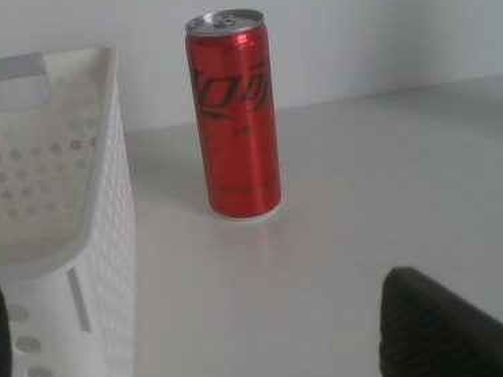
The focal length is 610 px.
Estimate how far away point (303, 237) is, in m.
0.430
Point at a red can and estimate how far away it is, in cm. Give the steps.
Pixel: (231, 114)
Edges: (223, 10), (244, 218)
Size in pixels = √((244 − 223)² + (218 − 10)²) = 209 px
Actual size ≈ 15.0 cm
Depth = focal length × actual size / size in pixels = 610 × 15.0 / 209 = 43.8 cm
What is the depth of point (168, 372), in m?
0.332
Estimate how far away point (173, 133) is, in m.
0.632
